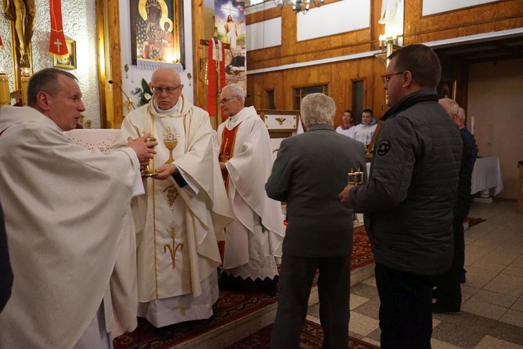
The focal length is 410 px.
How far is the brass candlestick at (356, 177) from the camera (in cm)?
207.6
